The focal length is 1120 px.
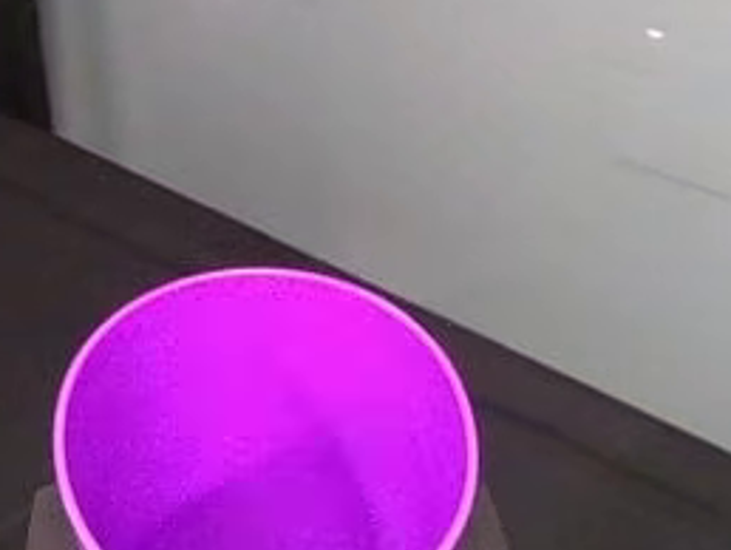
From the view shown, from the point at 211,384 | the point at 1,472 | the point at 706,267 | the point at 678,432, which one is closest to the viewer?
the point at 211,384

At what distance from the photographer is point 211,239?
1.815 ft

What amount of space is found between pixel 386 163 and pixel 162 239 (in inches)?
12.89

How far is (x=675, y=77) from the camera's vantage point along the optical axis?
2.237ft

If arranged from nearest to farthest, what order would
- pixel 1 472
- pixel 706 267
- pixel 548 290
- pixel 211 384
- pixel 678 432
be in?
pixel 211 384 → pixel 1 472 → pixel 678 432 → pixel 706 267 → pixel 548 290

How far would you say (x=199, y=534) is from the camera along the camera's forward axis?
7.95 inches

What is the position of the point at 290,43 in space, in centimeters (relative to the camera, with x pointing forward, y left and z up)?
(85.0, 5.8, 17.8)

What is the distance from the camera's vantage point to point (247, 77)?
895mm

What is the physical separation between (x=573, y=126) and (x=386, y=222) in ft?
0.630

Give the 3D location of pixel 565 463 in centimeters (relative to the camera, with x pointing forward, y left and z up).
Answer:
(45.0, -7.4, -7.1)

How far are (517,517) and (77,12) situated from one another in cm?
72.2

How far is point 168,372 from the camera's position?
7.13 inches

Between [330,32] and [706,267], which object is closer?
[706,267]

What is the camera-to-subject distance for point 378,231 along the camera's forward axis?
0.890 m

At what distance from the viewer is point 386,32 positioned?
2.592 feet

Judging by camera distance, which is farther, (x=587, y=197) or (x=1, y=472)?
(x=587, y=197)

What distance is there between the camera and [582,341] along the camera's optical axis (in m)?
0.820

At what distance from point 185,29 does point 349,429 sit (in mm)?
773

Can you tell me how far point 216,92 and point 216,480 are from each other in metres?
0.758

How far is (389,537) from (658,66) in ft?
1.784

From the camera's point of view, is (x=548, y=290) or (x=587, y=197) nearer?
(x=587, y=197)

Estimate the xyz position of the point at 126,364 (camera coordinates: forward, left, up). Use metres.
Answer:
(0.174, 0.038, -0.014)

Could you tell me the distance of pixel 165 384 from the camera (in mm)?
182
